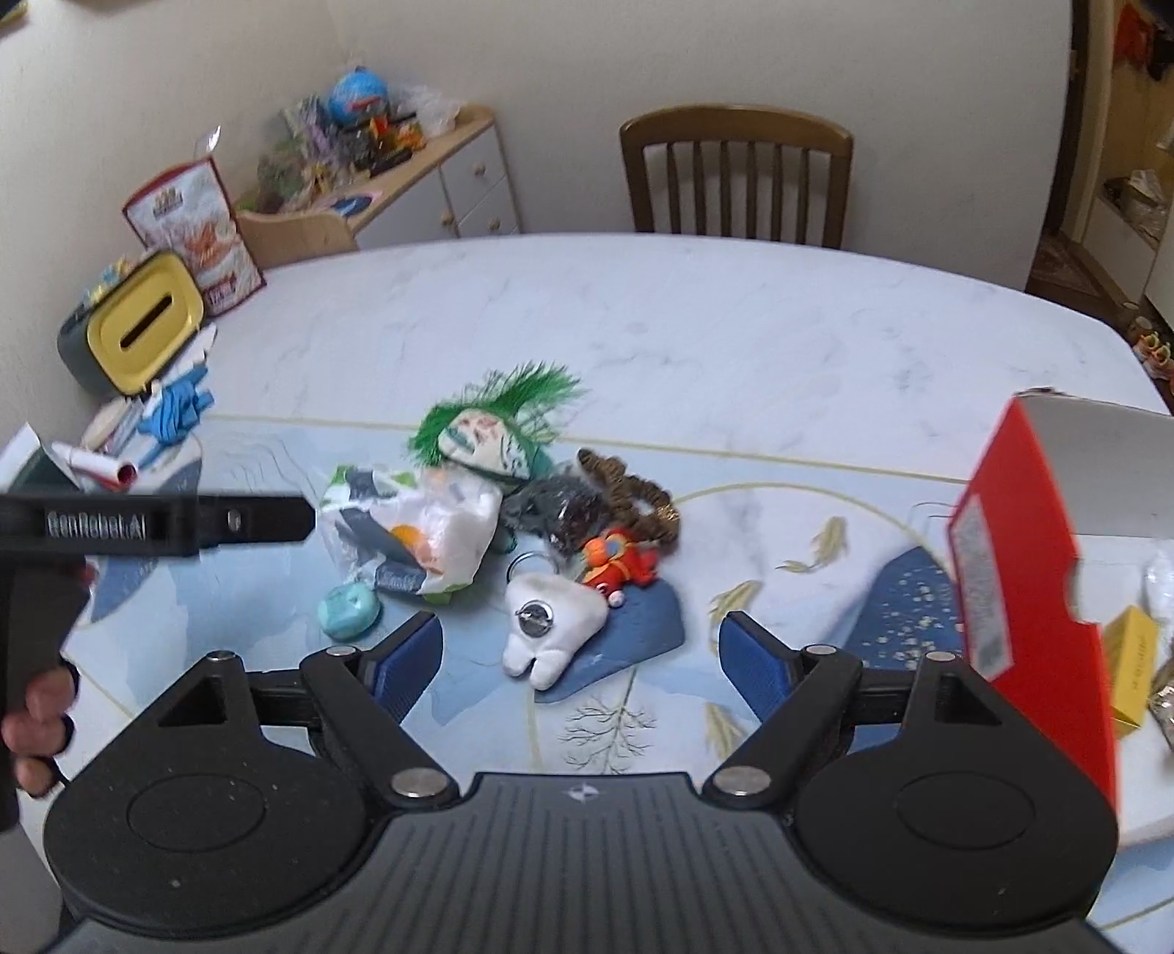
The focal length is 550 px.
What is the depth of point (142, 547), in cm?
11.5
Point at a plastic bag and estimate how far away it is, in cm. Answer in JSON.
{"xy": [401, 531], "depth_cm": 26.3}
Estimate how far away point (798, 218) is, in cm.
95.2
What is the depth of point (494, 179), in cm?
105.8
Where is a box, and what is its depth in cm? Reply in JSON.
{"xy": [1041, 607], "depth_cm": 16.4}
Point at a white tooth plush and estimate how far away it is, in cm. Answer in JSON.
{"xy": [577, 607], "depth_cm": 26.2}
